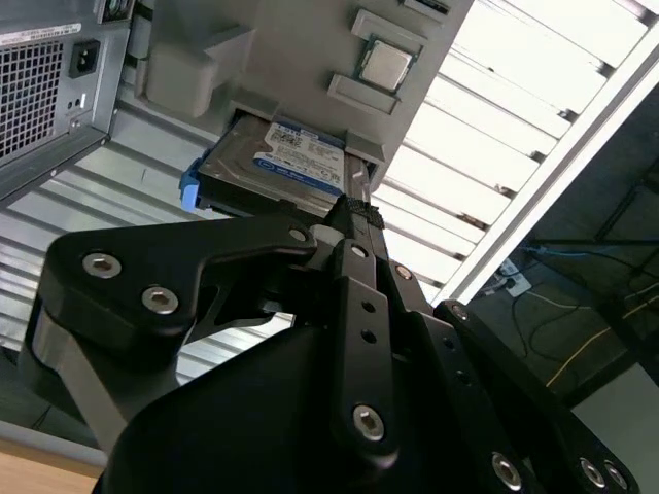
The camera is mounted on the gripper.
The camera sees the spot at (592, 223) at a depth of 127.9 centimetres.
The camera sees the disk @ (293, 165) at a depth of 26.3 centimetres.
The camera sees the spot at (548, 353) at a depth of 160.5 centimetres.
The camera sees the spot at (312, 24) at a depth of 30.4 centimetres.
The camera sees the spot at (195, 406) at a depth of 6.1 centimetres.
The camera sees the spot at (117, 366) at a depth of 6.9 centimetres.
